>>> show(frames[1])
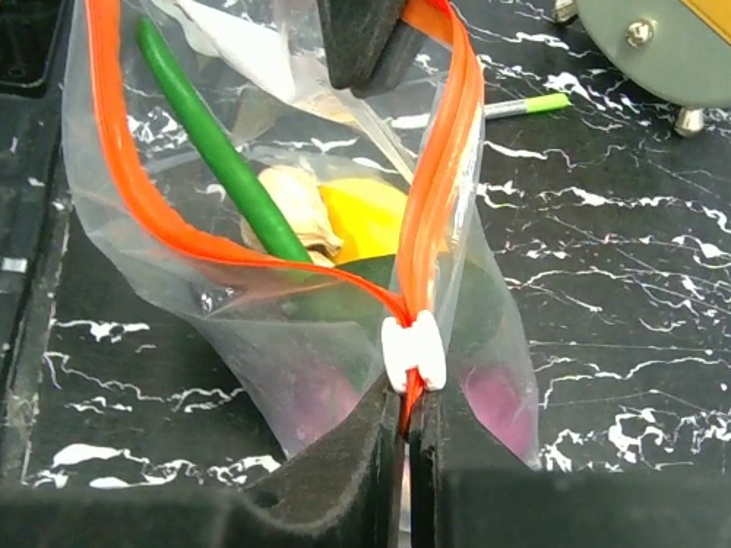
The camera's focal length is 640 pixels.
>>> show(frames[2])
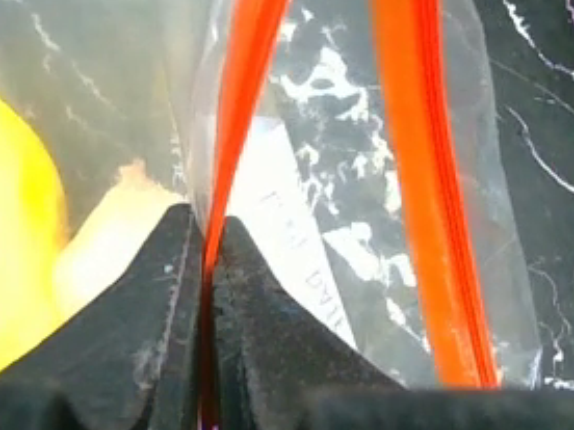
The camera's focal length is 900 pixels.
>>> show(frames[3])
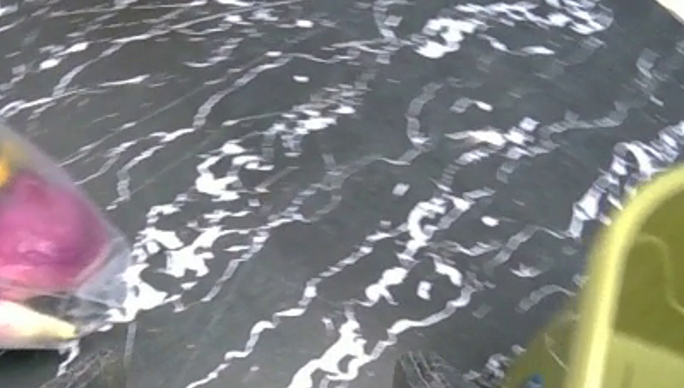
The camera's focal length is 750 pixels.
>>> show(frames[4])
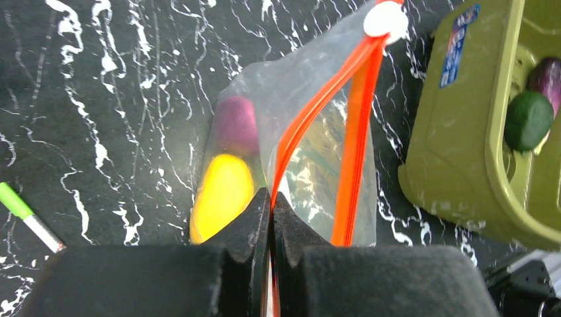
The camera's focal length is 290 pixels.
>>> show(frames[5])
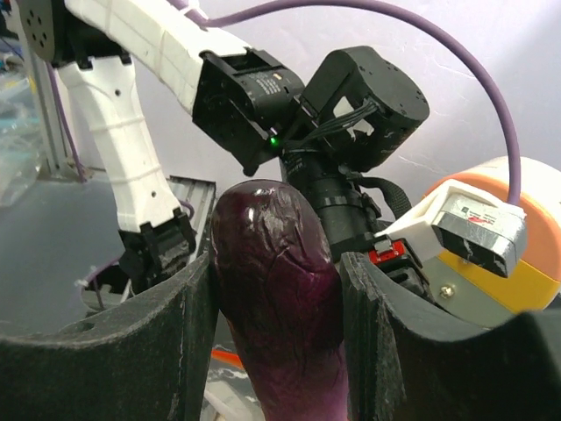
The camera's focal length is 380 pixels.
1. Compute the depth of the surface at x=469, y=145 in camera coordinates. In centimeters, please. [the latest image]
75.0 cm.
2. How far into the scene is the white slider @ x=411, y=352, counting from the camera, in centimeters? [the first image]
13.2 cm.
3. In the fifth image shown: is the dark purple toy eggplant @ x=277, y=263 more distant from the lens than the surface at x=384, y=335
Yes.
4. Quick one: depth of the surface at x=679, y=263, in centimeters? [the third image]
35.7 cm.
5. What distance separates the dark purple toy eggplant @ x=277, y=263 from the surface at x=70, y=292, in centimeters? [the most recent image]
53.8 cm.
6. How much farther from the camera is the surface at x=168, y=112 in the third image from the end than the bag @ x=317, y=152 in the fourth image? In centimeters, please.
7.9 cm.
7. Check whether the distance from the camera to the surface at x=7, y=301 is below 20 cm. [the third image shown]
No.
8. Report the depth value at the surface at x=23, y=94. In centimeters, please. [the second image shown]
33.2 cm.
